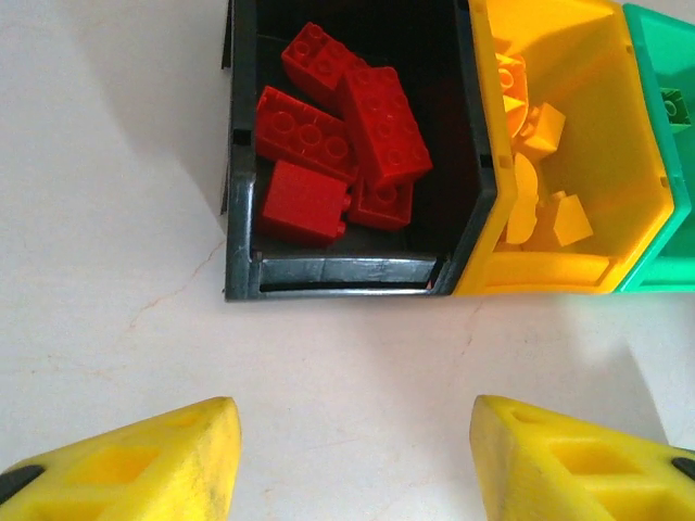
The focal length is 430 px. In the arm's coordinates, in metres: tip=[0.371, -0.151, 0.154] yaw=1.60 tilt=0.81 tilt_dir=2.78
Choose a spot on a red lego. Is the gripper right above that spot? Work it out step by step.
Red lego: at (392, 151)
Spot straight below the gripper: (257, 399)
Offset right in the picture ≈ 0.055 m
Offset up in the picture ≈ 0.121 m
Picture right, in the arm's axes = (cos(yaw), sin(yaw)) = (cos(1.60), sin(1.60)) = (-0.029, 1.000)
Picture up, in the arm's axes = (-sin(yaw), cos(yaw)) = (-1.000, -0.029)
Move = offset right × picture right + offset up × picture up = 0.055 × (-0.029, 1.000) + 0.121 × (-1.000, -0.029) = (-0.123, 0.051) m
New position = tip + move = (0.371, -0.151) + (-0.123, 0.051) = (0.248, -0.100) m
Distance to move = √((-0.123)² + 0.051²) = 0.133 m
Lined up (within 0.02 m)? 0.133 ≥ 0.02, so no
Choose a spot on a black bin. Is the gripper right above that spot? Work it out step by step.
Black bin: at (418, 37)
Spot straight below the gripper: (257, 399)
Offset right in the picture ≈ 0.077 m
Offset up in the picture ≈ 0.204 m
Picture right, in the arm's axes = (cos(yaw), sin(yaw)) = (cos(1.60), sin(1.60)) = (-0.029, 1.000)
Picture up, in the arm's axes = (-sin(yaw), cos(yaw)) = (-1.000, -0.029)
Move = offset right × picture right + offset up × picture up = 0.077 × (-0.029, 1.000) + 0.204 × (-1.000, -0.029) = (-0.206, 0.071) m
New position = tip + move = (0.371, -0.151) + (-0.206, 0.071) = (0.165, -0.080) m
Distance to move = √((-0.206)² + 0.071²) = 0.218 m
Lined up (within 0.02 m)? 0.218 ≥ 0.02, so no
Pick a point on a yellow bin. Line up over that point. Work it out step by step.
Yellow bin: at (572, 42)
Spot straight below the gripper: (257, 399)
Offset right in the picture ≈ 0.189 m
Offset up in the picture ≈ 0.224 m
Picture right, in the arm's axes = (cos(yaw), sin(yaw)) = (cos(1.60), sin(1.60)) = (-0.029, 1.000)
Picture up, in the arm's axes = (-sin(yaw), cos(yaw)) = (-1.000, -0.029)
Move = offset right × picture right + offset up × picture up = 0.189 × (-0.029, 1.000) + 0.224 × (-1.000, -0.029) = (-0.229, 0.183) m
New position = tip + move = (0.371, -0.151) + (-0.229, 0.183) = (0.142, 0.032) m
Distance to move = √((-0.229)² + 0.183²) = 0.293 m
Already lined up (within 0.02 m)? 0.293 ≥ 0.02, so no
